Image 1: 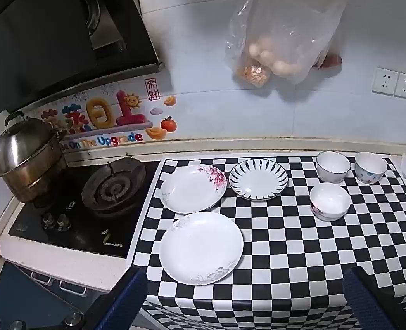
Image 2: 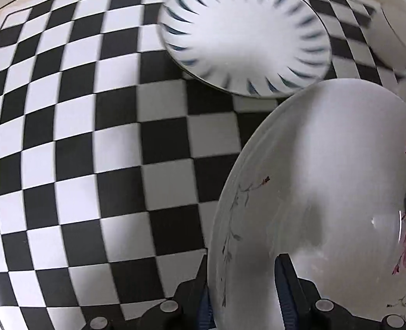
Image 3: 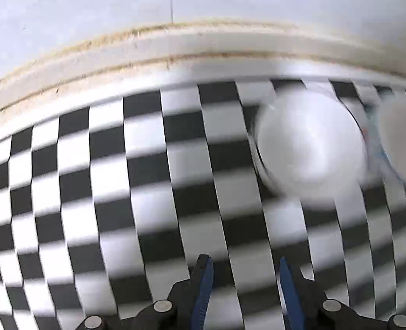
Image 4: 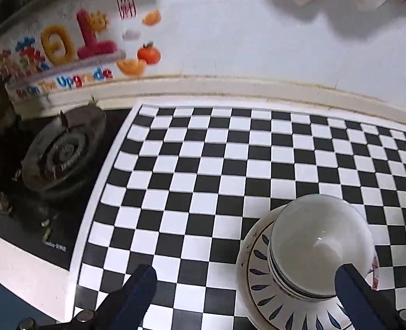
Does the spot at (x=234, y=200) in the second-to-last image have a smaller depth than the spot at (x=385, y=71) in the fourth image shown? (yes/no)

Yes

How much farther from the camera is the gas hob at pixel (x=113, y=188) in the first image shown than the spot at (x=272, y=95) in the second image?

55.2 centimeters

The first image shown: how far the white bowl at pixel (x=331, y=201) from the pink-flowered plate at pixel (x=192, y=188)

40.5 centimeters

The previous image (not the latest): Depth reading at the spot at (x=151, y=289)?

20.5 centimeters

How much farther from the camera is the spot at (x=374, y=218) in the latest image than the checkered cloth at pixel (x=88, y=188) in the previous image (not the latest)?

8.8 centimeters

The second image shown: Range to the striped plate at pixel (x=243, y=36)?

23.5 centimeters

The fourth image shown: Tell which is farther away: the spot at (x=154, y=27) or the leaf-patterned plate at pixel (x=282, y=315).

The spot at (x=154, y=27)

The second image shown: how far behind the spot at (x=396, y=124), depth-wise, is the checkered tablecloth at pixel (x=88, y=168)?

8.1 centimeters

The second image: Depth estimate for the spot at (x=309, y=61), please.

22.5 centimeters

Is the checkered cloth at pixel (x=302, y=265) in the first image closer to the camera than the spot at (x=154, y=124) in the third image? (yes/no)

No

